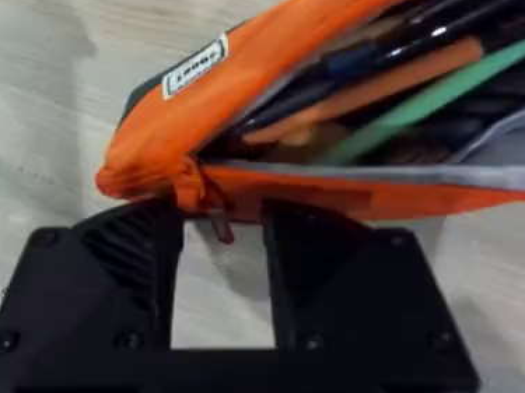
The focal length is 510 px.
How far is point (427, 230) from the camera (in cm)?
26.6
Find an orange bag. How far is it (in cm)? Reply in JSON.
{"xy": [193, 98], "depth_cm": 20.7}
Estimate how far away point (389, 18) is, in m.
0.204
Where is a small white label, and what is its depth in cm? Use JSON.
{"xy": [209, 56], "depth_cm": 22.8}
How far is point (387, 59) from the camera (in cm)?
20.7
